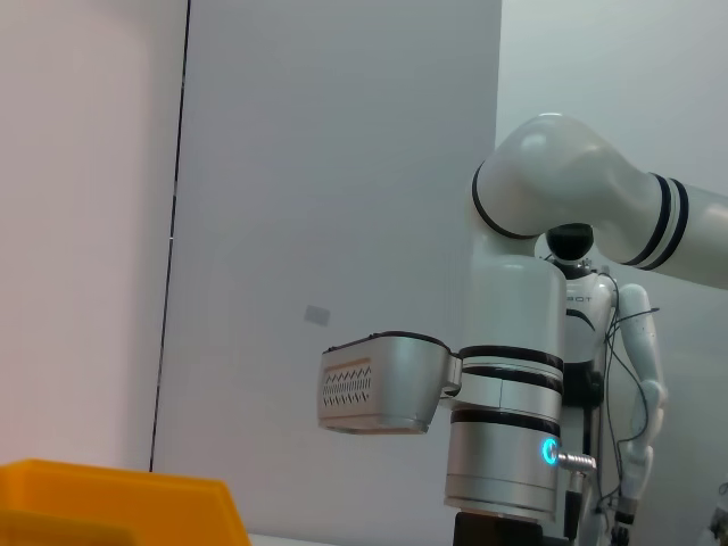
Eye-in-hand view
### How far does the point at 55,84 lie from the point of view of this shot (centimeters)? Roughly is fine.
Maybe 71 centimeters.

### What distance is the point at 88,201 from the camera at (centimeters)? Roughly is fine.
Approximately 76 centimeters.

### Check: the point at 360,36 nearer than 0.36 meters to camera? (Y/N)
N

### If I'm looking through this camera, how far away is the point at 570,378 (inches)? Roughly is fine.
Roughly 92 inches from the viewpoint.

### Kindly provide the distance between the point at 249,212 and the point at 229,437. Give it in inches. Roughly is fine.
Just about 11 inches.

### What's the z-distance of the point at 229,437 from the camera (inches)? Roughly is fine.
34 inches.

